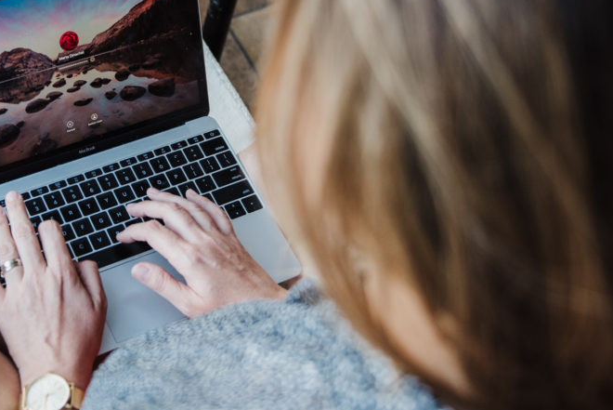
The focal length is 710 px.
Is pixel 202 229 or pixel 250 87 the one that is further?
pixel 250 87

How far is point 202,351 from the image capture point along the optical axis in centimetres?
61

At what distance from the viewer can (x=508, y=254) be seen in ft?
1.09

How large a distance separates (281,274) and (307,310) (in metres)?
0.30

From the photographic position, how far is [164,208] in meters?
0.80

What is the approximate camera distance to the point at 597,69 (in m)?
0.29

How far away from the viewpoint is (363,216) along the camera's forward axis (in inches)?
14.0

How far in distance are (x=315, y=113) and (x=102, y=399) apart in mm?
349

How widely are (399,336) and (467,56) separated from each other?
0.59 ft

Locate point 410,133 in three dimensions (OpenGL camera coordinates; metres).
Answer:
(0.05, 0.03, -0.32)

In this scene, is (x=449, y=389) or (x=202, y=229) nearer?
(x=449, y=389)

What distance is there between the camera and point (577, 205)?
311 mm

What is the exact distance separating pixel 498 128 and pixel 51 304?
0.55 metres

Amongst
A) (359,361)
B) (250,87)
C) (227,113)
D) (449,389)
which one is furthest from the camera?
(250,87)

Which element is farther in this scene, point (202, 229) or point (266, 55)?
point (202, 229)

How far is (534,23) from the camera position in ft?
0.93

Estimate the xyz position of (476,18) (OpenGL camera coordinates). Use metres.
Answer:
(0.07, 0.08, -0.29)

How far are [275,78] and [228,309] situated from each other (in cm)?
31

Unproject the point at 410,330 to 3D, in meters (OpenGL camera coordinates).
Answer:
(0.06, -0.07, -0.40)

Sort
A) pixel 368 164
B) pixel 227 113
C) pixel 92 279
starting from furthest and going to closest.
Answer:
pixel 227 113
pixel 92 279
pixel 368 164

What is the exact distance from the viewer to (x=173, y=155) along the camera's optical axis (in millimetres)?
862

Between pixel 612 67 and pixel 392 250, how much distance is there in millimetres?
130

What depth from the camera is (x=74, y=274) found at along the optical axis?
75 cm
